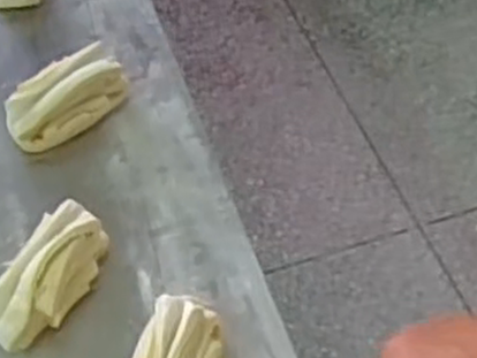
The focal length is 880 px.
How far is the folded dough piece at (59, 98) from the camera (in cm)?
66.8
